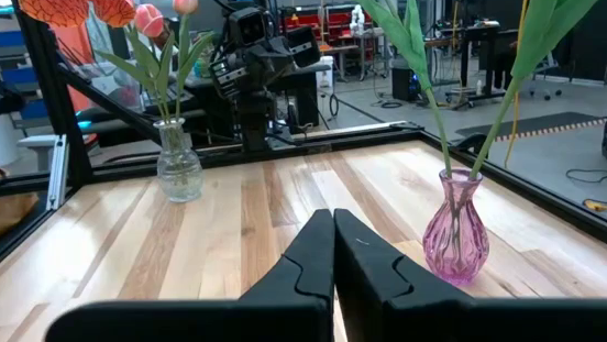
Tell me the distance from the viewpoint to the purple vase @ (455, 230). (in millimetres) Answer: 336 millimetres.
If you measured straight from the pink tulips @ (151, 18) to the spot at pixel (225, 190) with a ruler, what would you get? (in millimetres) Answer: 310 millimetres.
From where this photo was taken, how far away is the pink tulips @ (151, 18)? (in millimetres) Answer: 419 millimetres.
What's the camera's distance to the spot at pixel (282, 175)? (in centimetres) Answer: 68.0 centimetres.
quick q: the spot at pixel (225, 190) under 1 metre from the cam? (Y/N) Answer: Y.
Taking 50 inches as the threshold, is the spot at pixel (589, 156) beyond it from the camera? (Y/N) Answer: Y.
